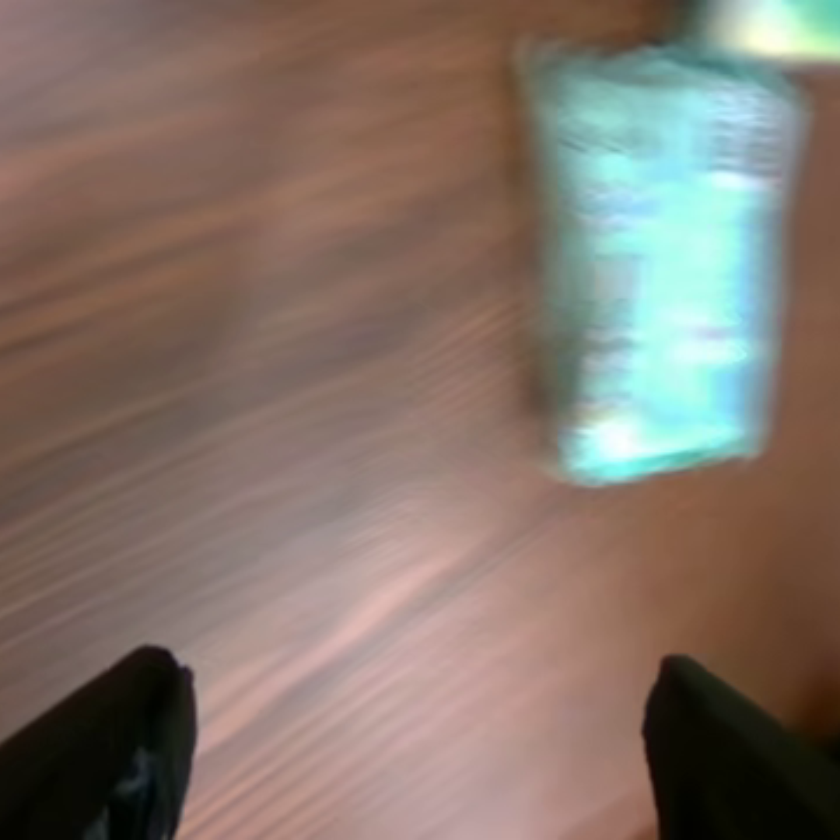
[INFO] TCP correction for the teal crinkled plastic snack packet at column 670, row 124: right 69 mm; up 55 mm
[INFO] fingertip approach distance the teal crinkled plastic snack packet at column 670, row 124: 144 mm
